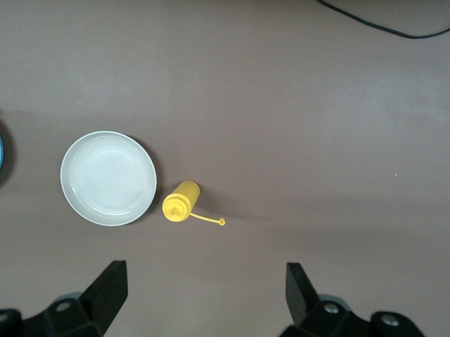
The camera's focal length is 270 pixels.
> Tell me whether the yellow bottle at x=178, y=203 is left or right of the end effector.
left
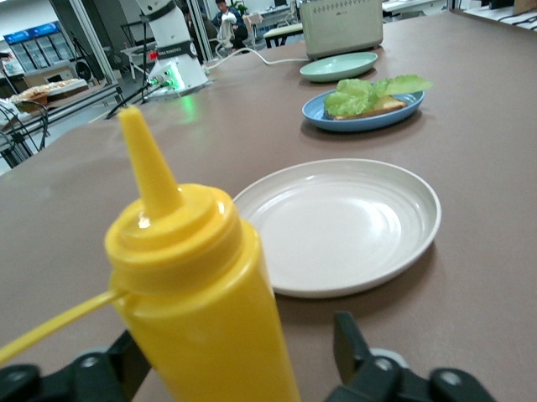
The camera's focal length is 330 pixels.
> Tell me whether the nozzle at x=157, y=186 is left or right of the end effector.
left
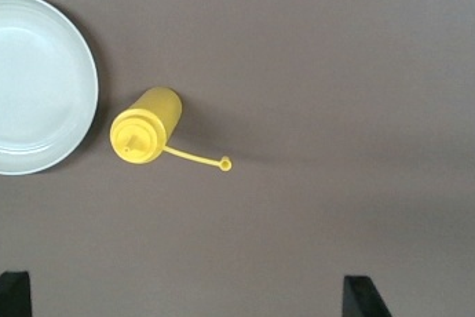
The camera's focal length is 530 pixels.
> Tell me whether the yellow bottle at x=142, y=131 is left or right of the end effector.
left
